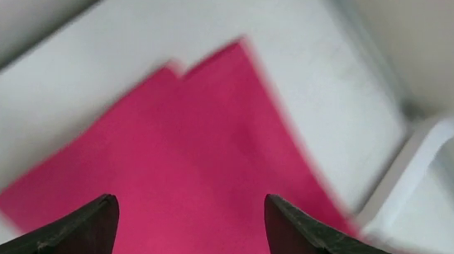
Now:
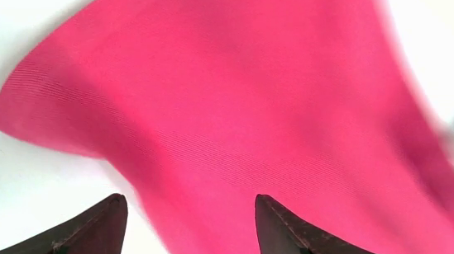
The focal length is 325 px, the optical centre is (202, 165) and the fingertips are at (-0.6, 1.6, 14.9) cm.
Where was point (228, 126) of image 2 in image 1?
[186, 202]
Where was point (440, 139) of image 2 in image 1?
[346, 219]
